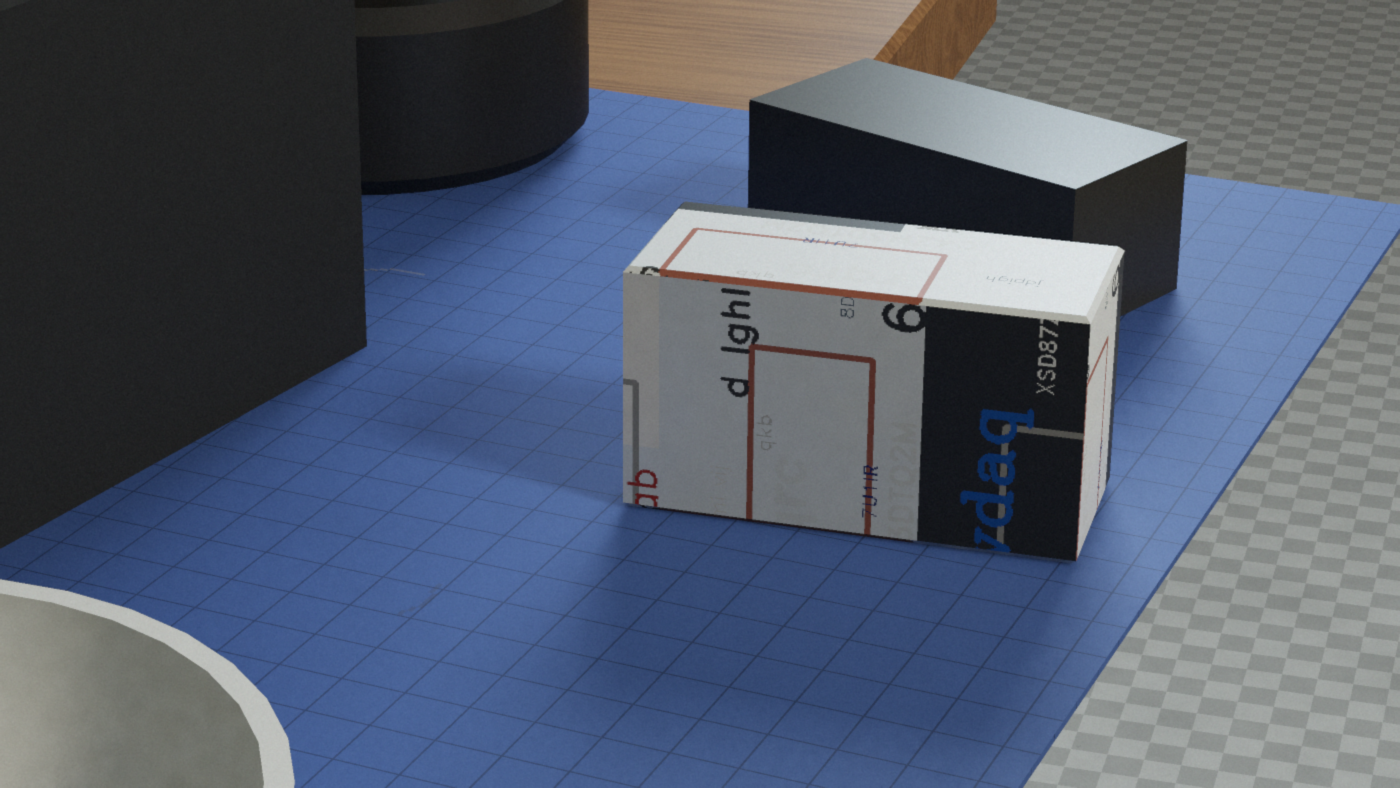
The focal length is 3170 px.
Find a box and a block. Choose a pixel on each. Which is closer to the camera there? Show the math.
Box: pixel (871, 378), depth ≈ 43.5 cm
Block: pixel (969, 165), depth ≈ 51.4 cm
Comparison: 43.5 < 51.4
Answer: box
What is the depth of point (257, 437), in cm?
47.5
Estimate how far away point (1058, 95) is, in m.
3.056
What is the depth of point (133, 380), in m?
0.458
